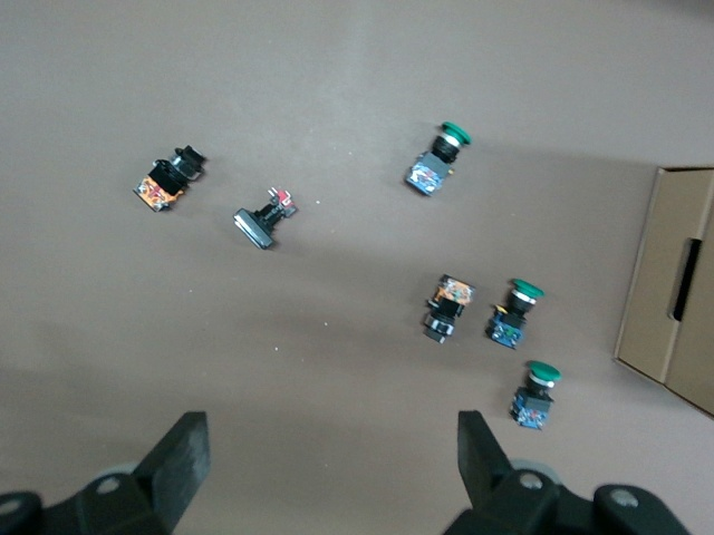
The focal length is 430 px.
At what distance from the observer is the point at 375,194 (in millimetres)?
497

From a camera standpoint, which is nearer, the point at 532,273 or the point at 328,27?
the point at 328,27

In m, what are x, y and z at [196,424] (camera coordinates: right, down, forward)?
(-0.054, 0.051, 0.142)

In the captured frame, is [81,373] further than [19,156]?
Yes

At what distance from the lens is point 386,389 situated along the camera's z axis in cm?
54.2

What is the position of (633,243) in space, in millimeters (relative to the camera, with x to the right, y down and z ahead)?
(337, -32, 528)

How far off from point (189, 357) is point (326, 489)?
0.25 meters

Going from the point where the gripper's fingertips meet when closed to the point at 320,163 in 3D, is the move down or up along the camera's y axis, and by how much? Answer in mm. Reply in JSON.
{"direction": "up", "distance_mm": 179}

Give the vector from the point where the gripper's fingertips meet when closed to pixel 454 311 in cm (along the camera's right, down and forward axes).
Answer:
(12.2, -1.0, 34.4)

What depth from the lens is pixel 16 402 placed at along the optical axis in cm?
51.6

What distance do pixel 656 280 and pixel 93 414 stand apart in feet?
2.27

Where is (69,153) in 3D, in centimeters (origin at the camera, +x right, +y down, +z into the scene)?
(-31.7, -12.7, 46.7)

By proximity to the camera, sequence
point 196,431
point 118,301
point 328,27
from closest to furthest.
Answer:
point 196,431
point 328,27
point 118,301

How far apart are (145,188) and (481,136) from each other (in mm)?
375

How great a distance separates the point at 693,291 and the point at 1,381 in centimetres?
78.7

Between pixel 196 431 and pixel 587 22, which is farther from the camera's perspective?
pixel 587 22

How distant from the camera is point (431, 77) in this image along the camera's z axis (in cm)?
47.7

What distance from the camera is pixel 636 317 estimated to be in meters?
0.52

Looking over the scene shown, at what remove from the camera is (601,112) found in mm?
495

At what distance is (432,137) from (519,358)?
29.4 centimetres

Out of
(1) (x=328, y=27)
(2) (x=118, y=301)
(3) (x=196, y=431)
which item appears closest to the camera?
(3) (x=196, y=431)

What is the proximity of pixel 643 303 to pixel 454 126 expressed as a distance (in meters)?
0.31

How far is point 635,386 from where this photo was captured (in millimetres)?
565

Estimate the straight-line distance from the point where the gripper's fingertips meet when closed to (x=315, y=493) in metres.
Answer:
0.47

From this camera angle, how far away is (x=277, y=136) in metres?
0.48

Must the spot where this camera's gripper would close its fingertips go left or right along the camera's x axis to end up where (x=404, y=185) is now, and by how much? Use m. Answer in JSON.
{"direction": "right", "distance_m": 0.062}

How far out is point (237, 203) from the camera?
1.604 feet
